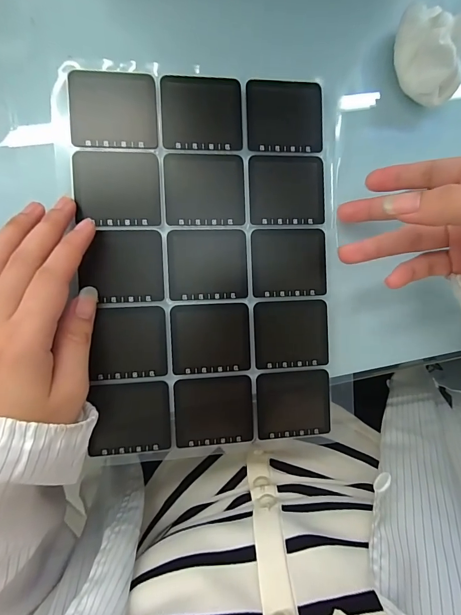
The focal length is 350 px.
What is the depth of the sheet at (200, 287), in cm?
25.2
